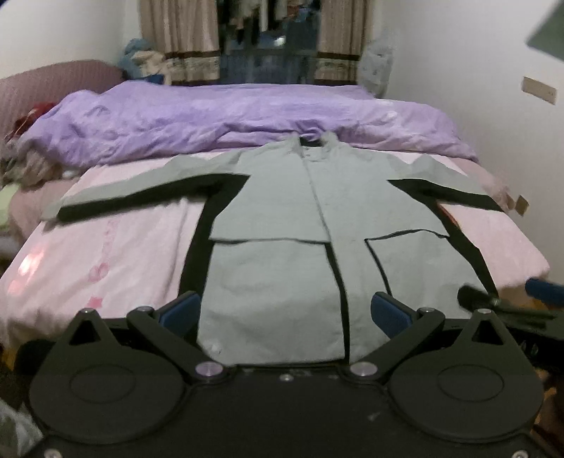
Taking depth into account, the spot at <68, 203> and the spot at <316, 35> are 314.8 centimeters apart.
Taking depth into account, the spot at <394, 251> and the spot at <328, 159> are 39.6 centimeters apart.
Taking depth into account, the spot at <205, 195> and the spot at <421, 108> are 111.6 centimeters apart.
